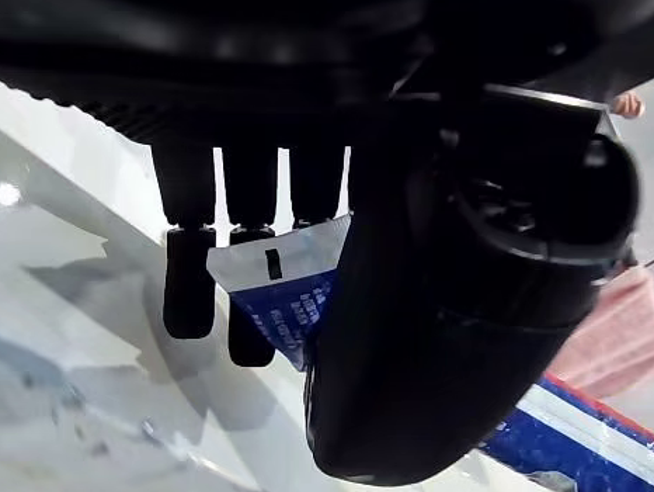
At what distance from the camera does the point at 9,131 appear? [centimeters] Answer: 15.7 centimeters
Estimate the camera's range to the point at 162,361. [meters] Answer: 0.144 meters
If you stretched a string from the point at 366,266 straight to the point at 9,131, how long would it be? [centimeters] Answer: 16.1 centimeters
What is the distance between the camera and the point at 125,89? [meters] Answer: 0.056 meters
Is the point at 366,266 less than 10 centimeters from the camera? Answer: yep
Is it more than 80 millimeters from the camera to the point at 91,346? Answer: yep
